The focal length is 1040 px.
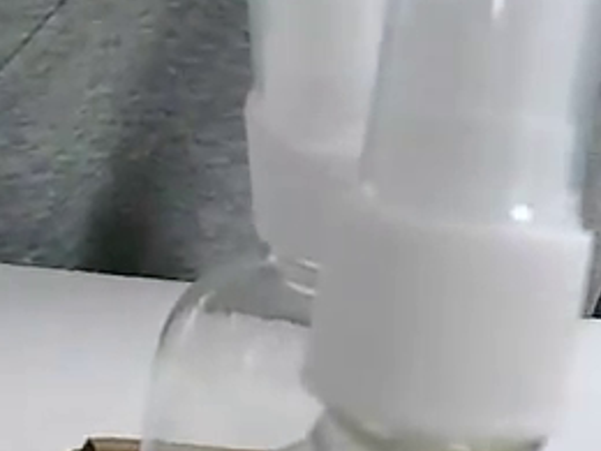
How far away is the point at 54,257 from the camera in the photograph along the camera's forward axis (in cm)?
37.0

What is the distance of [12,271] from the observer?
1.145ft

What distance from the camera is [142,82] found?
347 mm

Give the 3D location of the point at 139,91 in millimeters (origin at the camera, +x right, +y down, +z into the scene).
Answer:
(-53, -44, 349)

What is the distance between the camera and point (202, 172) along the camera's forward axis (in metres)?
0.36

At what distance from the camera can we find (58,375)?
294 mm

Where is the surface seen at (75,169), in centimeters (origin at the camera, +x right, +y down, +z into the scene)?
(-7.7, -1.9, 35.8)

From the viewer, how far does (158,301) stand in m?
0.35

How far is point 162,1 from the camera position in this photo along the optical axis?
0.34 metres

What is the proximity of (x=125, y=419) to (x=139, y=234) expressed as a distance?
0.347 feet

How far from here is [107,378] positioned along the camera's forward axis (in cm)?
29.7

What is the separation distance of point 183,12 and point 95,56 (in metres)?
0.03
